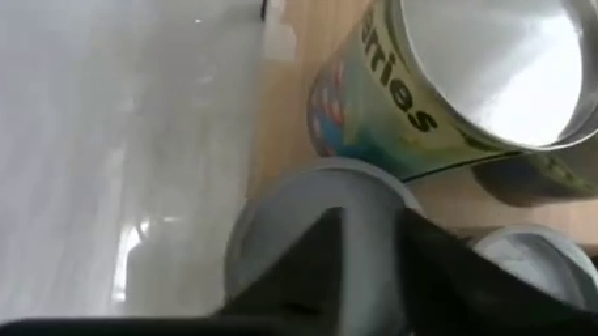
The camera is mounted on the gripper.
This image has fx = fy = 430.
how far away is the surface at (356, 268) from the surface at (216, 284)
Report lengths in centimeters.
10.7 cm.
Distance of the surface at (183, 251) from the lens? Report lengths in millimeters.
213 mm.
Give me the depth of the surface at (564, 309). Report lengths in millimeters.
57 mm.
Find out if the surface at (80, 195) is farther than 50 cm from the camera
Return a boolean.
False
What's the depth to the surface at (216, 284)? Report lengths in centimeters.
21.3 cm.
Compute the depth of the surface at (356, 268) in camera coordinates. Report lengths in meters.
0.127 m.
